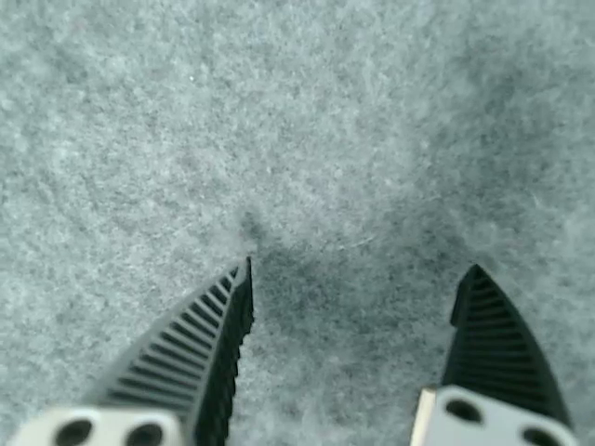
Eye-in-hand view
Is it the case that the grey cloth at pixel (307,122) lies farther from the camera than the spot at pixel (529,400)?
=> Yes
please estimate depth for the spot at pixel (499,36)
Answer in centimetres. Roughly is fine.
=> Approx. 11 centimetres
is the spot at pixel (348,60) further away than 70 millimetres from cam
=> Yes
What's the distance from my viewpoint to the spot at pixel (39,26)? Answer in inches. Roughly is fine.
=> Approx. 4 inches
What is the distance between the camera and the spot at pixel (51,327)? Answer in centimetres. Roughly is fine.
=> Approx. 13 centimetres
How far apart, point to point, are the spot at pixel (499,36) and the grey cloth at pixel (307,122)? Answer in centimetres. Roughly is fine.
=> Approx. 6 centimetres
